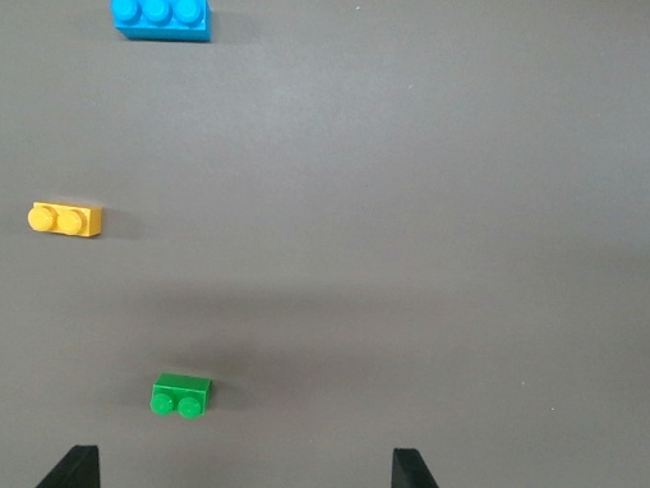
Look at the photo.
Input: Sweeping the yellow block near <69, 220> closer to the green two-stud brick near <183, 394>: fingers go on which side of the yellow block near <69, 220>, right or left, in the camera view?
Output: left
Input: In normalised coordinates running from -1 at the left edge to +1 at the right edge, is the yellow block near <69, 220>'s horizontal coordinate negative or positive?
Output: negative
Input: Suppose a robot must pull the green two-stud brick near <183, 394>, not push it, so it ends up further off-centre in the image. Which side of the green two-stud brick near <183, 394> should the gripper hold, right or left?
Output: left
